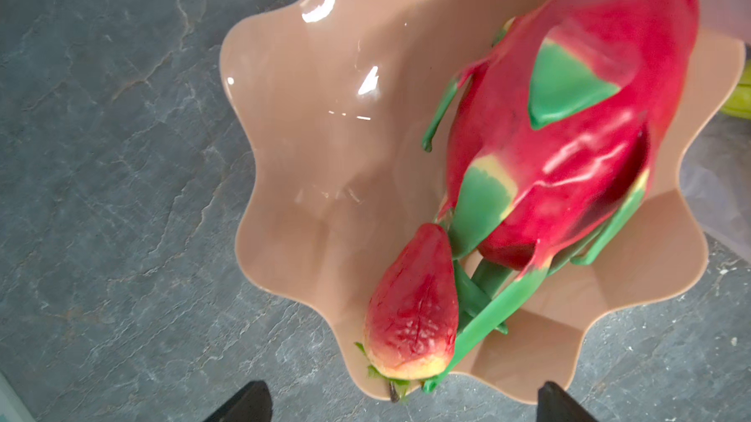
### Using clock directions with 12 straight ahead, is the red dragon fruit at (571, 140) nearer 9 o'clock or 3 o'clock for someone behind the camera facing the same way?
3 o'clock

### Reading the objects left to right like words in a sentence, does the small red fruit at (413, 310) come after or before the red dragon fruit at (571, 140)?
before

